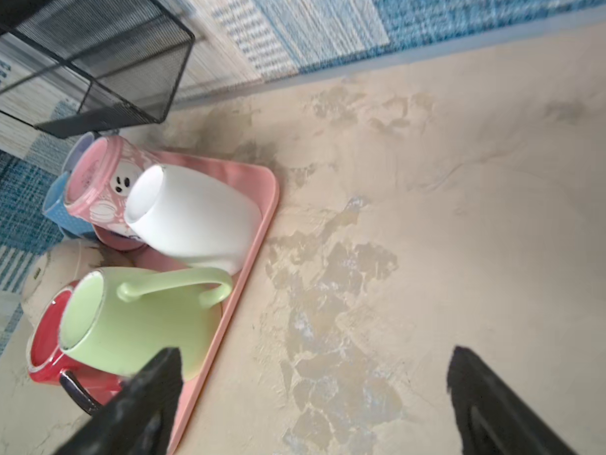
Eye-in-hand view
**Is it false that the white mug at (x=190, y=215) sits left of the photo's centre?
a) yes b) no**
b

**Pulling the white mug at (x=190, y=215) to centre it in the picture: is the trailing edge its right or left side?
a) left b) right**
a

